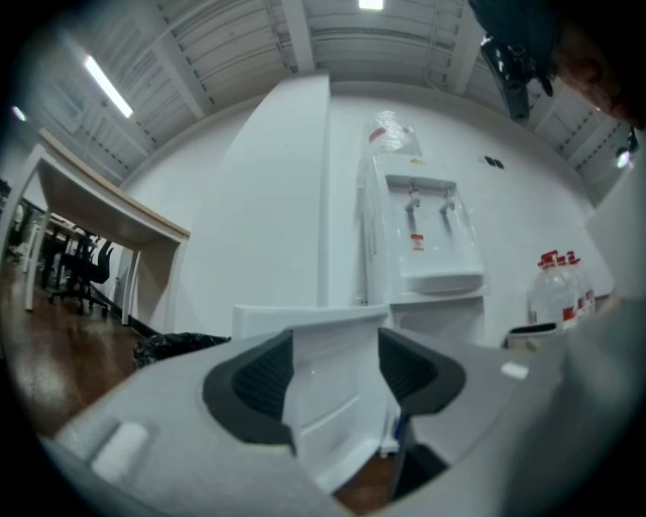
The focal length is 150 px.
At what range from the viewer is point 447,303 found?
1.014 feet

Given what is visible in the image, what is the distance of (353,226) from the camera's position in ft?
2.18

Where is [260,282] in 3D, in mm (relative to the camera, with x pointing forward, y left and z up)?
(381, 179, -67)

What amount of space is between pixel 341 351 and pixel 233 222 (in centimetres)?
49.1

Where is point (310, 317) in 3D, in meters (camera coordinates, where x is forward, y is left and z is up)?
(0.144, 0.018, -0.060)

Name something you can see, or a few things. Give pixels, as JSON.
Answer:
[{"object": "door", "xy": [334, 404]}]

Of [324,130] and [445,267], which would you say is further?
[324,130]

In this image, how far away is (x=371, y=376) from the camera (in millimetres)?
249

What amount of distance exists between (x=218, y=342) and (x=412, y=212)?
2.034 feet

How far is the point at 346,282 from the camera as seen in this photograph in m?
0.60

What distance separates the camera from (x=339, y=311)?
0.17 meters

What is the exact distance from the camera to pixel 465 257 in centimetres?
32.7

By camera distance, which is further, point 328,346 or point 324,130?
point 324,130

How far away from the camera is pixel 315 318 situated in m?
0.15

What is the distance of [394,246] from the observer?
0.33 metres

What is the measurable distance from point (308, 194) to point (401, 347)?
470 mm

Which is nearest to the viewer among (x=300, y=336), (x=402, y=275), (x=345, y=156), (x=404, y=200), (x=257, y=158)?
(x=300, y=336)

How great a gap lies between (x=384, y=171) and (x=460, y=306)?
1.398 ft
